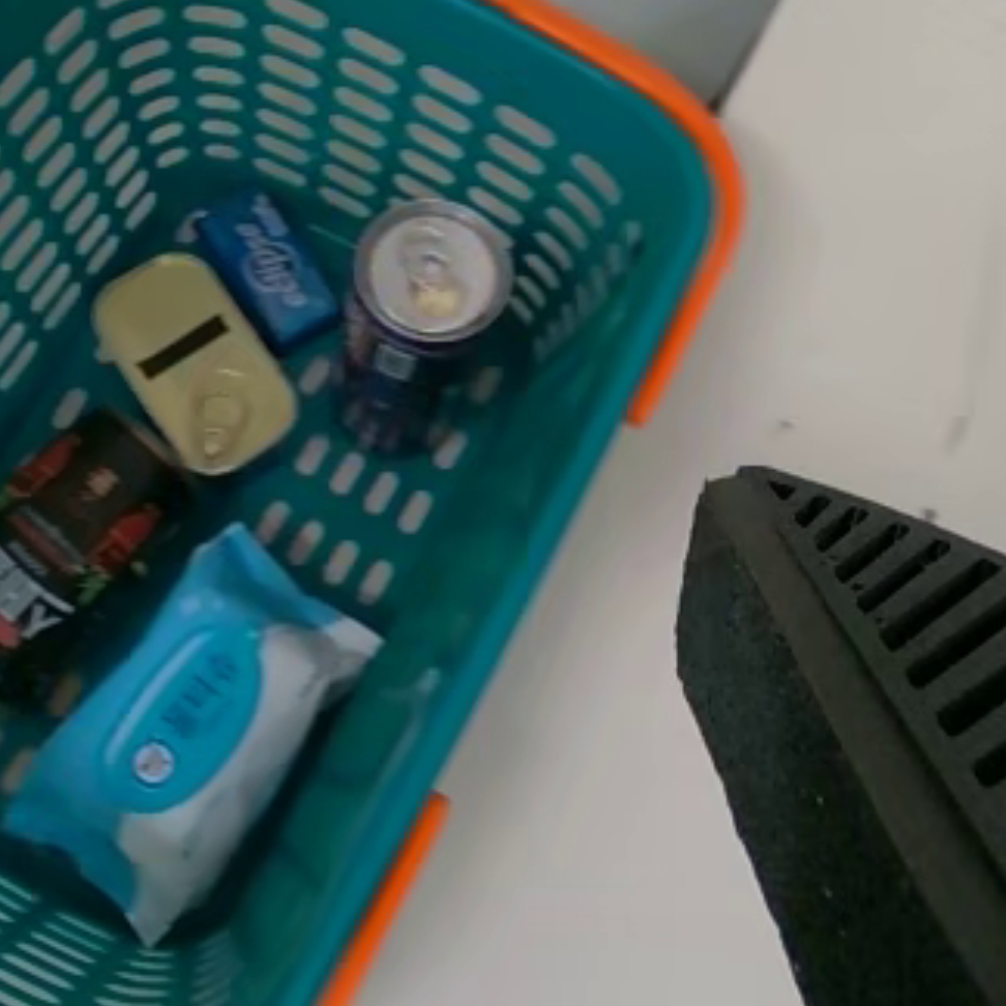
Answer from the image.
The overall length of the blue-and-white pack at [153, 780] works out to 14.2 cm.
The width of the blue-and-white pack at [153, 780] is 7.8 cm.
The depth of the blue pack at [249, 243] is 57.1 cm.
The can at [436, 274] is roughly 4.7 cm across.
